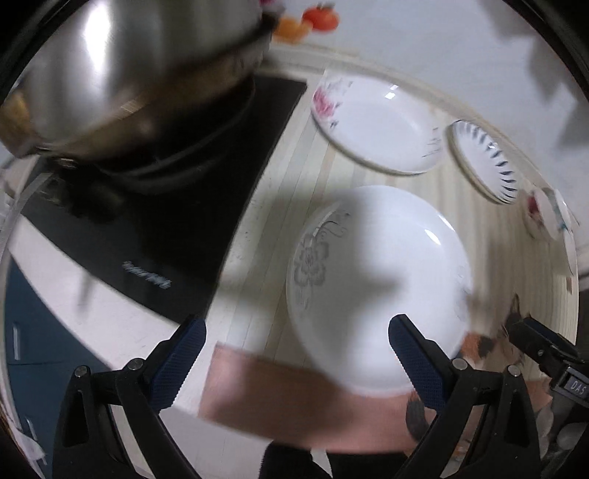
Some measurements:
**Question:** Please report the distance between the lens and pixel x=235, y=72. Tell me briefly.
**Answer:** Somewhere near 154 mm.

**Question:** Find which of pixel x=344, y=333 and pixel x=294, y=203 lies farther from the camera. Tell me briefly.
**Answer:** I'd go with pixel x=294, y=203.

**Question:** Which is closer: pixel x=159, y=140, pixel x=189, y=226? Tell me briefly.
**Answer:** Pixel x=159, y=140 is in front.

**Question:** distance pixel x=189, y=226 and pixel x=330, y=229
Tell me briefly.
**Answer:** Looks like 159 mm.

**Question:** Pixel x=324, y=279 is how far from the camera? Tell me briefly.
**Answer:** Looks like 232 mm.

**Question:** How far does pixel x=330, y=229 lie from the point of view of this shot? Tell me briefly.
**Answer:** The camera is 242 mm from pixel x=330, y=229.

